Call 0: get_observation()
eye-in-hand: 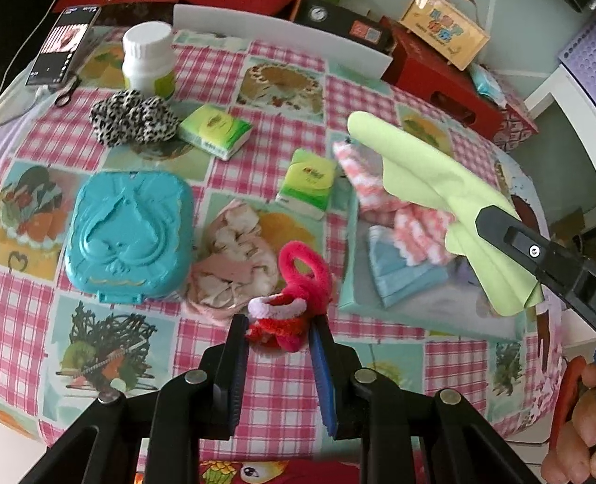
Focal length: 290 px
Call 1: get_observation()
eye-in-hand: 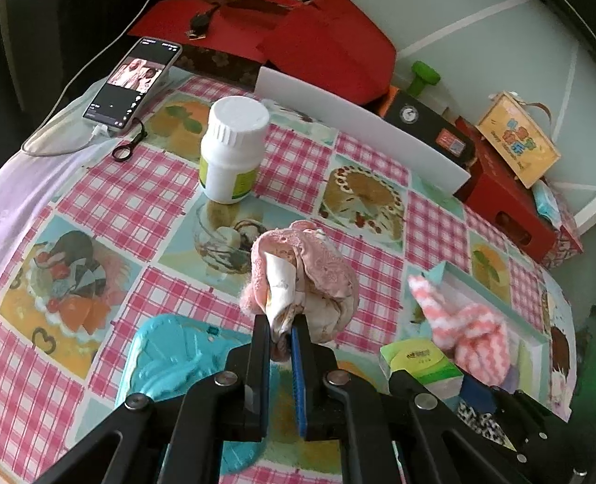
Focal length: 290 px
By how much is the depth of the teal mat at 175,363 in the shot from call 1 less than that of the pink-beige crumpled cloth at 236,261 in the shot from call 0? 0.100 m
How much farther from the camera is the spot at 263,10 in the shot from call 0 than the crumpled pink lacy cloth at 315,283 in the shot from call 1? 0.254 m
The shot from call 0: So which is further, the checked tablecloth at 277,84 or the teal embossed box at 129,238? the checked tablecloth
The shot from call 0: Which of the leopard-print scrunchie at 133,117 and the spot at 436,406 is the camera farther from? the leopard-print scrunchie at 133,117
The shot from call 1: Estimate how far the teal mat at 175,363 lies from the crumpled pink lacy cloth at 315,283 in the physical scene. approximately 0.081 m
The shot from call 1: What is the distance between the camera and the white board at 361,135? approximately 0.445 m
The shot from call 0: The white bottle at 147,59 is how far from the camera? approximately 0.208 m
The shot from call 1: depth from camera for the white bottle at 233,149 approximately 0.220 m
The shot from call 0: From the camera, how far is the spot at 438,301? approximately 0.296 m
